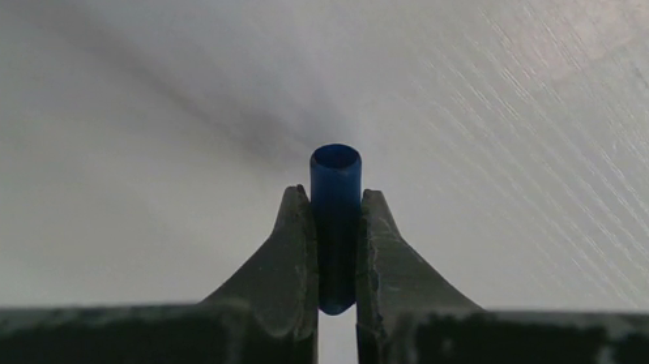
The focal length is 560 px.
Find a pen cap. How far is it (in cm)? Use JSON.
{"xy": [334, 196], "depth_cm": 11.8}
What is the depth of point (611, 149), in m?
0.147
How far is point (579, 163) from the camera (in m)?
0.151
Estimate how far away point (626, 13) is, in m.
0.123
